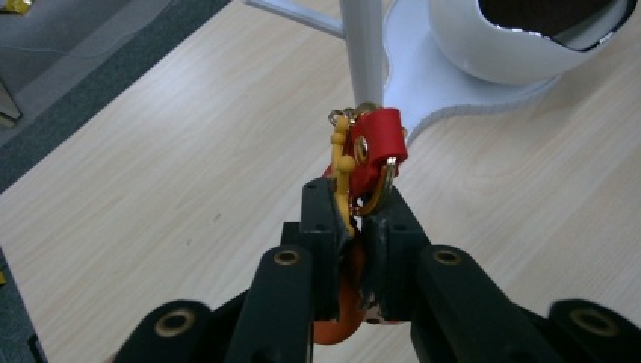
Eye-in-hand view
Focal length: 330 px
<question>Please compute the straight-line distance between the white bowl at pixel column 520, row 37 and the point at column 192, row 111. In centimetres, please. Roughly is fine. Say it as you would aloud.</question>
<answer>thirty centimetres</answer>
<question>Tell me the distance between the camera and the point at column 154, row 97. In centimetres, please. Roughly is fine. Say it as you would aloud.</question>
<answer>thirty-six centimetres</answer>
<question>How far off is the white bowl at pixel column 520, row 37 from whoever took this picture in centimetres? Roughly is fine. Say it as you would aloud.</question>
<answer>twenty-one centimetres</answer>
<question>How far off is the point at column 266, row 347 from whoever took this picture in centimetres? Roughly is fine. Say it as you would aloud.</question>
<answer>five centimetres</answer>
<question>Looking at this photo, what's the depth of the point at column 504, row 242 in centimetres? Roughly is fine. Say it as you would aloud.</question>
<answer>twenty-five centimetres</answer>
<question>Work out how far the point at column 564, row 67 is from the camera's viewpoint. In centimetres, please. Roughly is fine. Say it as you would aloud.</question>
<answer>twenty-two centimetres</answer>
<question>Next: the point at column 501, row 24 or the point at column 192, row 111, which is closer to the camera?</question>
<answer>the point at column 501, row 24</answer>
